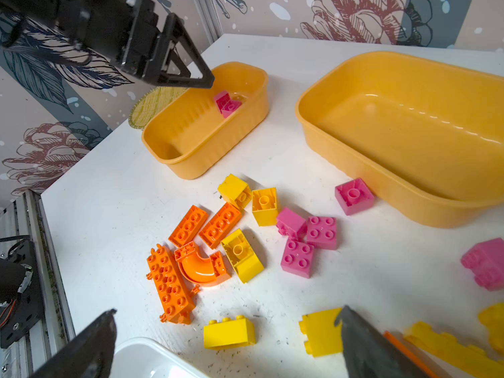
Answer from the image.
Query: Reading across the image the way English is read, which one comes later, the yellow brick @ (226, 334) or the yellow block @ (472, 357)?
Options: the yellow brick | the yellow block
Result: the yellow block
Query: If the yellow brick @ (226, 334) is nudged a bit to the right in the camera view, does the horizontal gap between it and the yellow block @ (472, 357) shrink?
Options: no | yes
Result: yes
